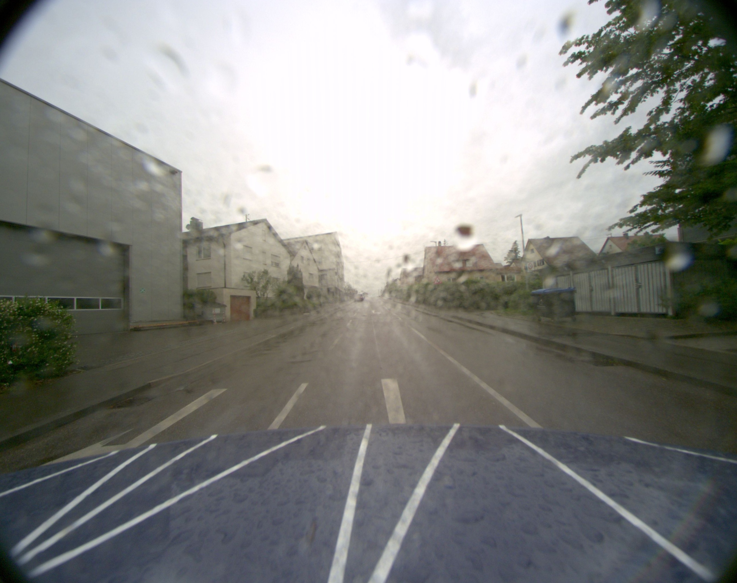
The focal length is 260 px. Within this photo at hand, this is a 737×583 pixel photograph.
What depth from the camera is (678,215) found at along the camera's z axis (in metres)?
5.72

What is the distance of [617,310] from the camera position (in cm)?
929

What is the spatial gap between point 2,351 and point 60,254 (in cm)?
1198

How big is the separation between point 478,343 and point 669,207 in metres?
5.40

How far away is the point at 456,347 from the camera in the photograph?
765cm

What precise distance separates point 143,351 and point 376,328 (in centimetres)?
872

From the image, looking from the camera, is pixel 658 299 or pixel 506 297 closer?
pixel 658 299

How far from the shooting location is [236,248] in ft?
82.1

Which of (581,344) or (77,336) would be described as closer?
(77,336)

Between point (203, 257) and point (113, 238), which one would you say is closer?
point (113, 238)

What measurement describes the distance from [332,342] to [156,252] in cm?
1463

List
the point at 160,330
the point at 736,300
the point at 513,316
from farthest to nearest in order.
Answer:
the point at 160,330
the point at 513,316
the point at 736,300

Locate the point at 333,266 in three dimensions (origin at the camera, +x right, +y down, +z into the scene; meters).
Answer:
(-8.40, -6.48, 59.01)

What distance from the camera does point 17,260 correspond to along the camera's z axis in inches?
445

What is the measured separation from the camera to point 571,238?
47.3 metres

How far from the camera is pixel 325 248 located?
59635 mm

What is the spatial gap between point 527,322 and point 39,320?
47.9ft

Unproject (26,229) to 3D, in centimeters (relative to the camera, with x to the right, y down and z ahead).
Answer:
(-1535, -287, 1154)

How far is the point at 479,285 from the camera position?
21205 mm

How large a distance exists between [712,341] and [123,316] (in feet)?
79.0

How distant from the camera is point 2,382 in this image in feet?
15.0

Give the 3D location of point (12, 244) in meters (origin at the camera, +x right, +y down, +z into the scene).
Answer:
(-15.43, -2.13, 11.17)

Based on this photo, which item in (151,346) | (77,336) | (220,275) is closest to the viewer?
(77,336)
